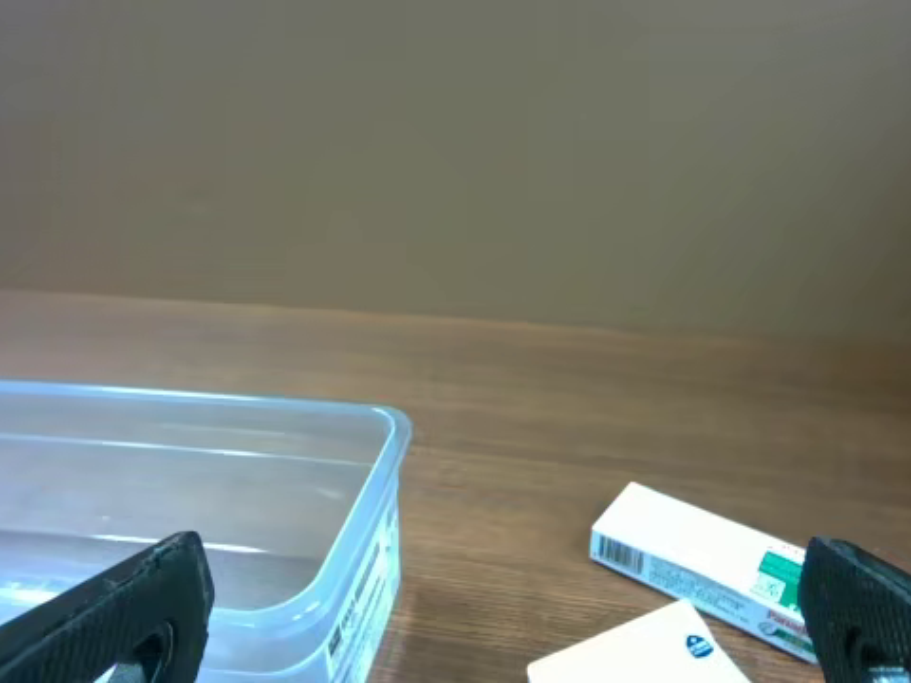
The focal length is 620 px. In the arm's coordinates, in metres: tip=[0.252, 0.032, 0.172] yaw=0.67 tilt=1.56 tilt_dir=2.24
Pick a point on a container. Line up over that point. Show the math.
Container: pixel (74, 471)
Going straight down, the gripper lands: below the picture
Error right in the picture ≈ -0.243 m
Error up in the picture ≈ 0.195 m
Picture right, in the arm's axes = (cos(yaw), sin(yaw)) = (cos(0.67), sin(0.67)) = (0.784, 0.621)
Picture up, in the arm's axes = (-sin(yaw), cos(yaw)) = (-0.621, 0.784)
Move = error right × picture right + error up × picture up = -0.243 × (0.784, 0.621) + 0.195 × (-0.621, 0.784) = (-0.312, 0.002) m
Target = tip + move = (0.252, 0.032) + (-0.312, 0.002) = (-0.060, 0.034) m
Distance to move = √((-0.312)² + 0.002²) = 0.312 m
Lined up before moving (within 0.02 m)? 0.312 ≥ 0.02, so no
